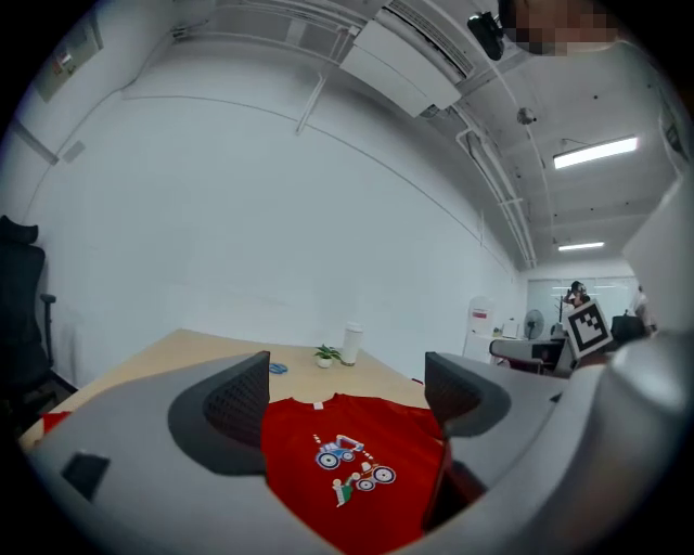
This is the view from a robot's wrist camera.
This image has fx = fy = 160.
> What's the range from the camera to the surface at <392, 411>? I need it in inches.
about 13.7 inches
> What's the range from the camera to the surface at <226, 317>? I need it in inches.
about 25.8 inches
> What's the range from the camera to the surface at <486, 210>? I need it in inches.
about 90.5 inches
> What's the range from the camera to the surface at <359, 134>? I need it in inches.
about 41.5 inches
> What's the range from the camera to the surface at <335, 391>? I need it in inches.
about 17.9 inches
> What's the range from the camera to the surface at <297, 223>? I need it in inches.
about 32.8 inches
